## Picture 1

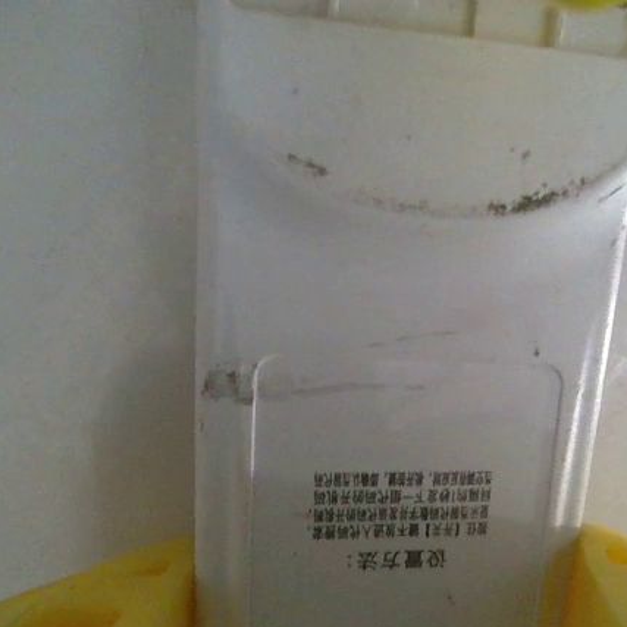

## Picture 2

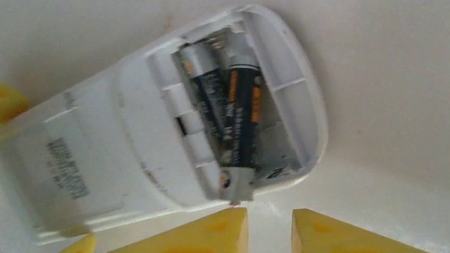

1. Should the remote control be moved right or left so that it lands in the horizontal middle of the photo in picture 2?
right
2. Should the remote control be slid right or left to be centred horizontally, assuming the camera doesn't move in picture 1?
left
